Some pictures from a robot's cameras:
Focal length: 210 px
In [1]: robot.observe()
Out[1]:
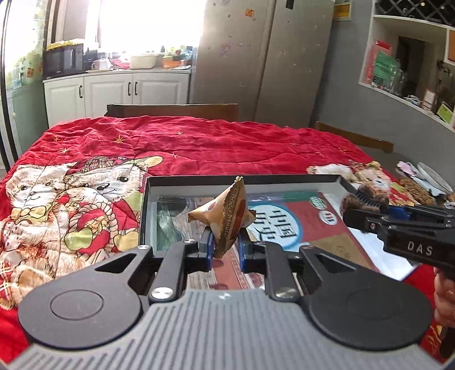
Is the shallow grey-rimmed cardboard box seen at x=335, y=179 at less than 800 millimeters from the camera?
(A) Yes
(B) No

(A) Yes

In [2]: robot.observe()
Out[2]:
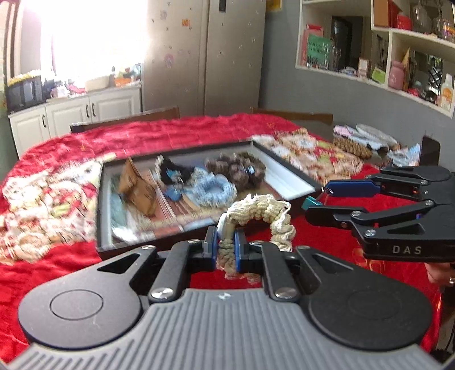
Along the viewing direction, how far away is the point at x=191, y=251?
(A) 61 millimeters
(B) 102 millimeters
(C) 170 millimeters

(B) 102 millimeters

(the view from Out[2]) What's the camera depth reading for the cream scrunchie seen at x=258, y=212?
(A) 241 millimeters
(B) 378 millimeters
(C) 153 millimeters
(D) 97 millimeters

(C) 153 millimeters

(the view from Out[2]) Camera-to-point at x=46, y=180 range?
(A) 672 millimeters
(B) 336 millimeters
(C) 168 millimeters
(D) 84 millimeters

(B) 336 millimeters

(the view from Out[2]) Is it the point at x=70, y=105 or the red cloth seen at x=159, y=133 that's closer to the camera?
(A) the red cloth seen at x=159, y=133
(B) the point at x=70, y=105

(A) the red cloth seen at x=159, y=133

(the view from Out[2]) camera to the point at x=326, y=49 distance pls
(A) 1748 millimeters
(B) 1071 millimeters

(B) 1071 millimeters

